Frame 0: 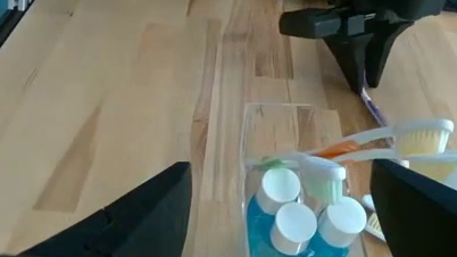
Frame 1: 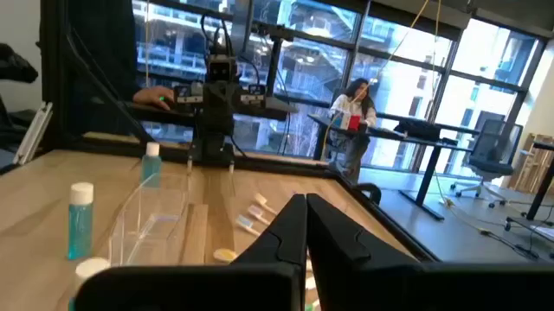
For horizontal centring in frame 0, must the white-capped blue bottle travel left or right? left
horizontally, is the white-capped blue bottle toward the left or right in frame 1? left
